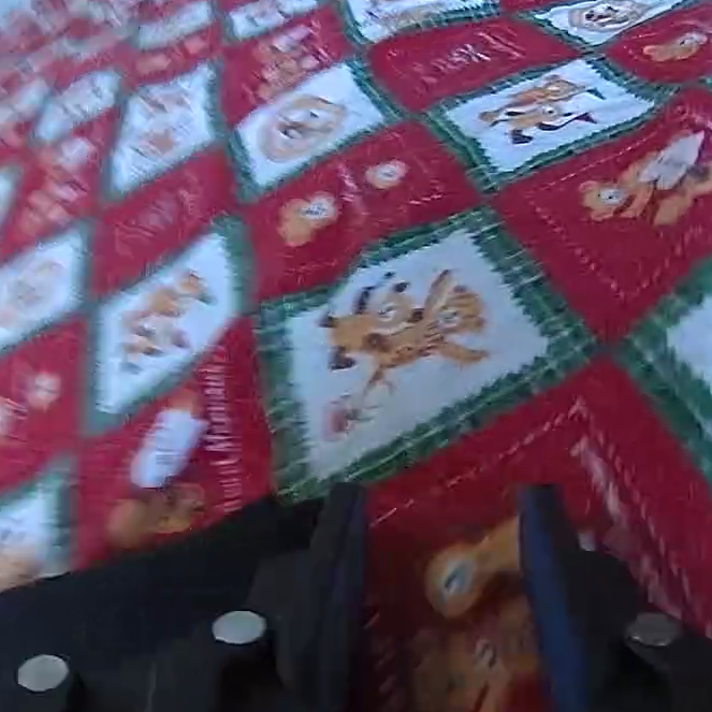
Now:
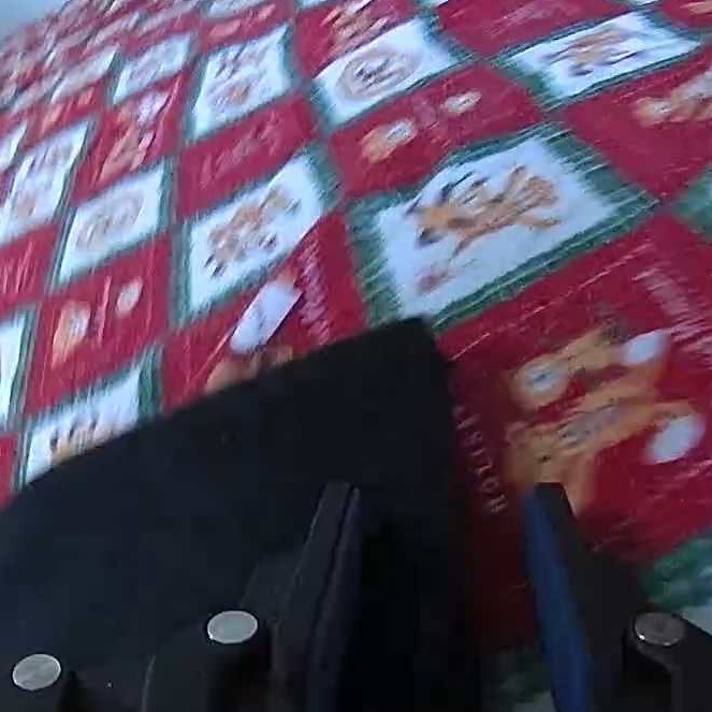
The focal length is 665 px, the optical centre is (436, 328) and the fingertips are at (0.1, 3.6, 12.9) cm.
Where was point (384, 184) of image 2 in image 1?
[300, 278]
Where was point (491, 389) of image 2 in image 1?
[401, 581]
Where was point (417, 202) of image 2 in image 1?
[332, 308]
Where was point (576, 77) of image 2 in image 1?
[514, 146]
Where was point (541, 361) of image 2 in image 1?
[456, 553]
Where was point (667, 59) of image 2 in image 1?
[616, 126]
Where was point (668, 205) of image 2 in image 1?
[609, 348]
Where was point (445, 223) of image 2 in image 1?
[360, 342]
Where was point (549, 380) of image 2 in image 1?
[463, 581]
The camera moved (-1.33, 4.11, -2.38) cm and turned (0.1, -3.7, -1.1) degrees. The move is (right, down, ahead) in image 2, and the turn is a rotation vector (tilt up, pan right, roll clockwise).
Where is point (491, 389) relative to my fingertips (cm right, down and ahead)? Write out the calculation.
Same point in image 1: (401, 581)
Lens distortion: small
With the camera's turn undone = (401, 581) rotated by (-0.1, 3.7, 1.1) degrees = (439, 582)
Parallax in y = 582 − 389 = 193 px
Pixels from centre = 582 − 328 = 254 px
Depth = (focal length × move down − pixels from centre × move ahead) / parallax = (665 × 4.11 − 254 × (-2.38)) / 193 = (2733.15 − (-604.52)) / 193 = 3337.67 / 193 = 17.3 cm
Right of the camera = (x − centre x) × depth / focal length = (491 − 436) × 17.3 / 665 = 1.4 cm
Down from the camera = (y − centre y) × depth / focal length = (389 − 328) × 17.3 / 665 = 1.6 cm
Offset = (right, down, depth) − fingertips = (1.4, 1.6, 17.3) − (0.1, 3.6, 12.9) = (1.3, -2.0, 4.4) cm
Would closing now pinch that exact spot? no
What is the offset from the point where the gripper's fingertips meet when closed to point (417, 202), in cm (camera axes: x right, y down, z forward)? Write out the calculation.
Same point in image 1: (332, 308)
Lens distortion: small
With the camera's turn undone = (332, 308) rotated by (-0.1, 3.7, 1.1) degrees = (376, 308)
Parallax in y = 308 − 202 = 106 px
Pixels from centre = 308 − 328 = -20 px
Depth = (focal length × move down − pixels from centre × move ahead) / parallax = (665 × 4.11 − (-20) × (-2.38)) / 106 = (2733.15 − 47.6) / 106 = 2685.55 / 106 = 25.3 cm
Right of the camera = (x − centre x) × depth / focal length = (417 − 436) × 25.3 / 665 = -0.7 cm
Down from the camera = (y − centre y) × depth / focal length = (202 − 328) × 25.3 / 665 = -4.8 cm
Offset = (right, down, depth) − fingertips = (-0.7, -4.8, 25.3) − (0.1, 3.6, 12.9) = (-0.8, -8.4, 12.4) cm
Would closing now pinch that exact spot? no
